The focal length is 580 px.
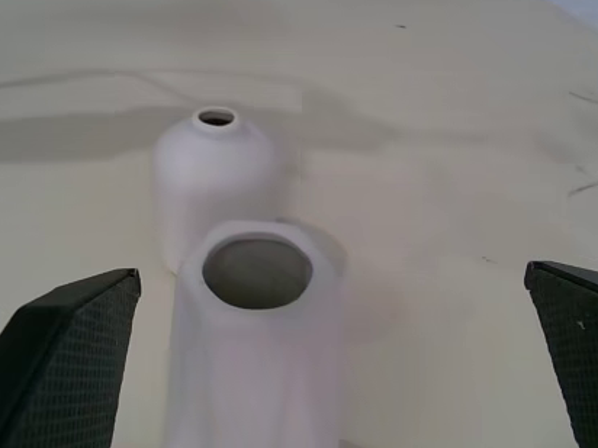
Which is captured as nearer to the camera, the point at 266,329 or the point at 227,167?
the point at 266,329

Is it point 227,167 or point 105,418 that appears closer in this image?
point 105,418

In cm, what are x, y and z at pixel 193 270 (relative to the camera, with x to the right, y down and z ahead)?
(-3.0, 1.3, 16.5)

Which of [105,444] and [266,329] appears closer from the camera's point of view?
[105,444]

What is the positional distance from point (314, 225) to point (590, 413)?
30.5 centimetres

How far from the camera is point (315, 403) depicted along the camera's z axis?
17.4 centimetres

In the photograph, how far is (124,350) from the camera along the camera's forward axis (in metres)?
0.09

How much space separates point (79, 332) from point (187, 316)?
0.291 ft

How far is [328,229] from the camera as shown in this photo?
1.255 feet

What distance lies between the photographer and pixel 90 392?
0.08 m

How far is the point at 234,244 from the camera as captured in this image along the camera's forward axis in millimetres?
180

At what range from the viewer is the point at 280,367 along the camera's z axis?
0.525 ft

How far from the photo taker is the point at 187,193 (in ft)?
0.98

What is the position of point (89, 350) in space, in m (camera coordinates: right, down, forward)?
(-0.029, 0.018, 0.079)

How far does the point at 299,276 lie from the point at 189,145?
144 mm

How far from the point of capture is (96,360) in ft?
0.27

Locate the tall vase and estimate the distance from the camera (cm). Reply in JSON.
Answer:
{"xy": [250, 408], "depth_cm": 16.8}

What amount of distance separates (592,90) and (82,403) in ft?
2.12
